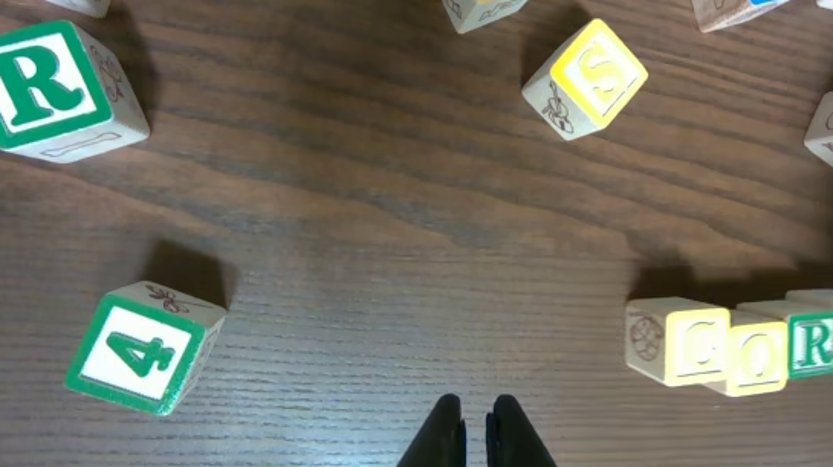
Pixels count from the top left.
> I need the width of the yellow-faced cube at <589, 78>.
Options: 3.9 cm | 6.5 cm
3.9 cm
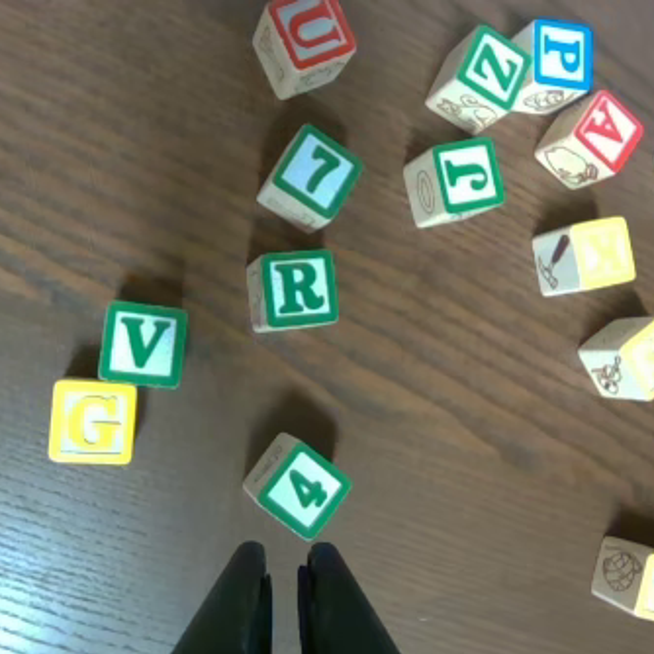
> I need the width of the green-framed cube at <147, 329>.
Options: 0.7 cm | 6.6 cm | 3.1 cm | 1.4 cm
3.1 cm
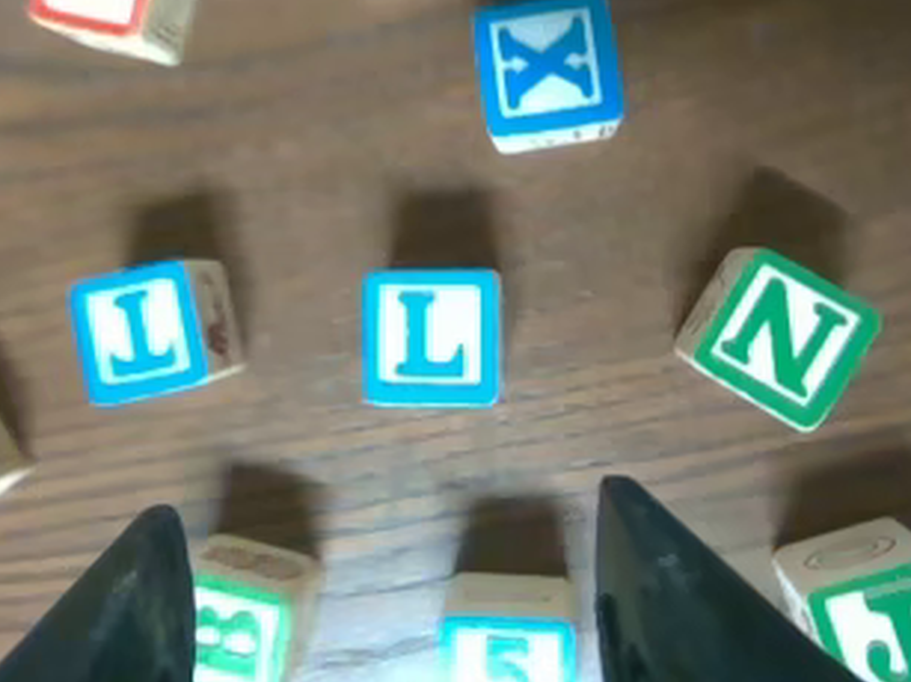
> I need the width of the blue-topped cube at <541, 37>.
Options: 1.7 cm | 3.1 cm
3.1 cm
